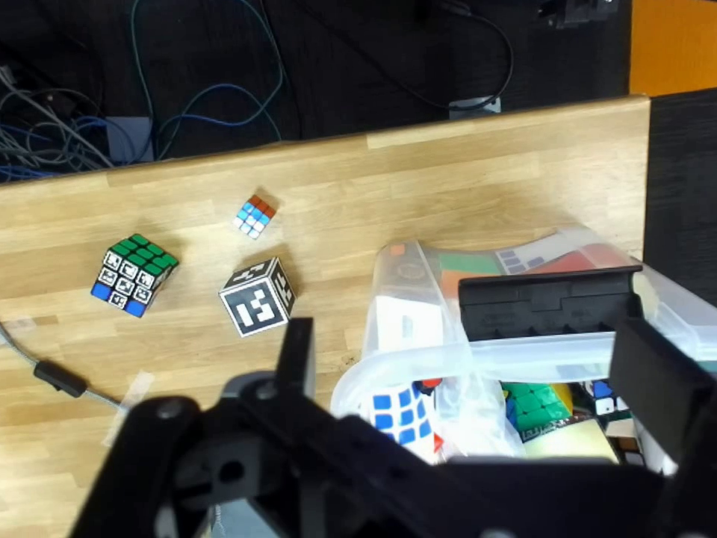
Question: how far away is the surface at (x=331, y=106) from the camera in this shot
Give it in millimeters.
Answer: 1282 mm.

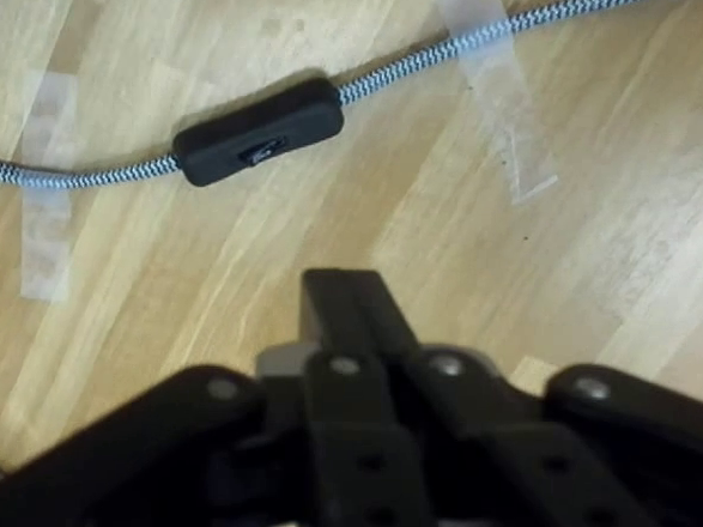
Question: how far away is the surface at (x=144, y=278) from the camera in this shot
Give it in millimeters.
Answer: 328 mm.

